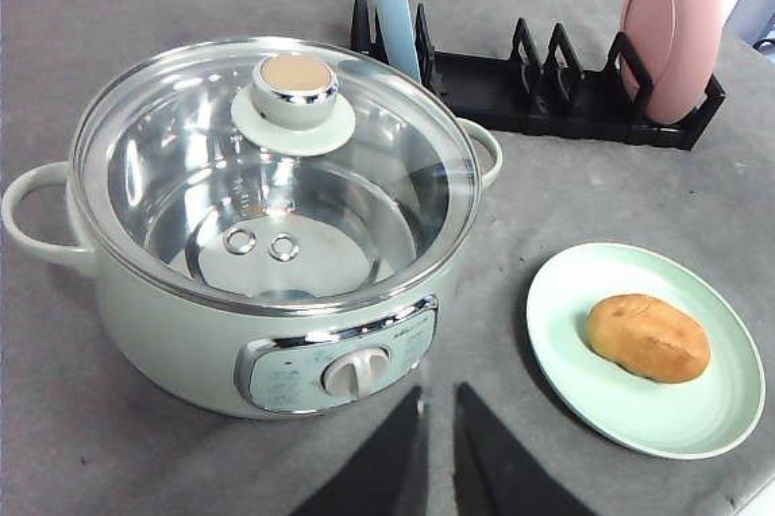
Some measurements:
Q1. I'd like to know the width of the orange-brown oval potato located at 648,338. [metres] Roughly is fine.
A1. 0.06

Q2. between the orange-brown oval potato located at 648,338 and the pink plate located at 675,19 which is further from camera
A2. pink plate

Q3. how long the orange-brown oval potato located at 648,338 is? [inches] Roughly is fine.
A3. 4

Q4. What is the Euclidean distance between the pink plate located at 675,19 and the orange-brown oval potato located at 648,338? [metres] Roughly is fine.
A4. 0.34

